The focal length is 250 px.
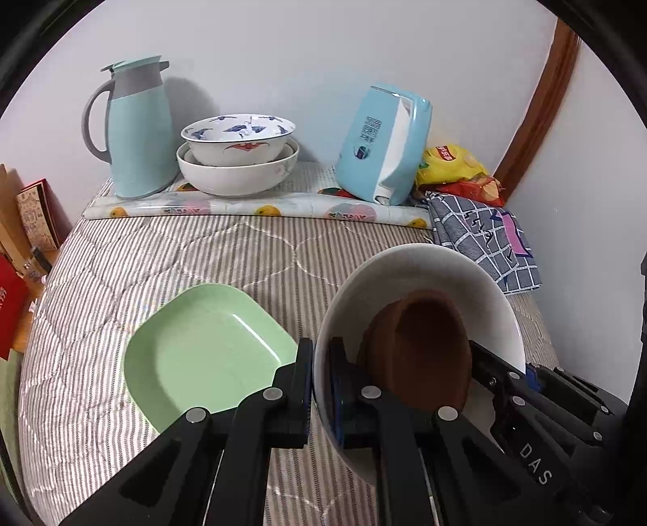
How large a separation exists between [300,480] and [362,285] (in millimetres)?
187

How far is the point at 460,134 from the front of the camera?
1.479 feet

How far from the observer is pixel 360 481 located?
0.573 ft

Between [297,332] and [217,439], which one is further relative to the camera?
[297,332]

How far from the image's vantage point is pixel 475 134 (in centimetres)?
44.7

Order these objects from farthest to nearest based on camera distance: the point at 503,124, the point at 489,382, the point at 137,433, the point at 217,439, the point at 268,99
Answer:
the point at 503,124, the point at 268,99, the point at 137,433, the point at 489,382, the point at 217,439

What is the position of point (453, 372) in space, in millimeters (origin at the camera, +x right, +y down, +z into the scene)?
(74, 51, 118)

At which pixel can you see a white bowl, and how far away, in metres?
(408, 279), 0.130 metres

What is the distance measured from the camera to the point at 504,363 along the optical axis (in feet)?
0.333

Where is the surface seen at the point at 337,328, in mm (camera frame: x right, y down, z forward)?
(8, 20, 106)

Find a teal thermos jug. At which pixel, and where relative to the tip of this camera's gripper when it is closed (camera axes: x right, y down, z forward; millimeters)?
(137, 134), offset (-272, -255, 116)

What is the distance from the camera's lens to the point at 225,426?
0.216 ft

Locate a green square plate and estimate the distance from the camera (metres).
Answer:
[202,352], 0.205 metres

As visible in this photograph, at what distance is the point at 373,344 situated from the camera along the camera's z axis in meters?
0.110

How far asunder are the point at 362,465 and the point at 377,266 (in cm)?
8.8

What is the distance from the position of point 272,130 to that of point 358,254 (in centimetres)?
26.9

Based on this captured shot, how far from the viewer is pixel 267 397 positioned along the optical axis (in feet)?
0.245

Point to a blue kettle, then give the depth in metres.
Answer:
[379, 150], 0.337 metres

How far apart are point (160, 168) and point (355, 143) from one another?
327 mm

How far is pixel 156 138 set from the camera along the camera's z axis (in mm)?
278

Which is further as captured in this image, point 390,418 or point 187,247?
point 187,247
